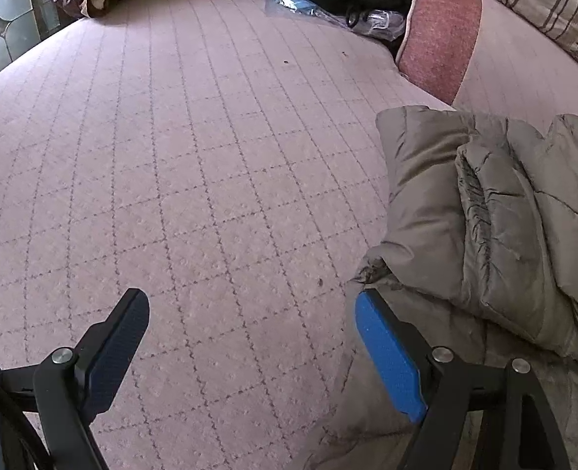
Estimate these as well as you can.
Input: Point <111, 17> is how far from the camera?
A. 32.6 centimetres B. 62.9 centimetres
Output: A. 32.6 centimetres
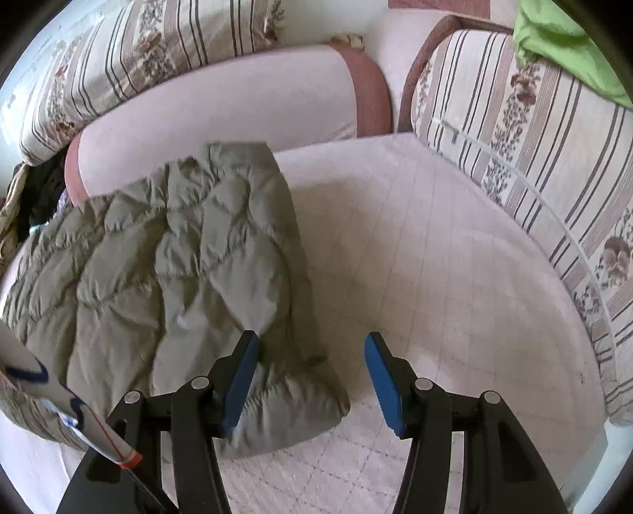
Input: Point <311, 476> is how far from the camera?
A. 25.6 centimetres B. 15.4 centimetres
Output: B. 15.4 centimetres
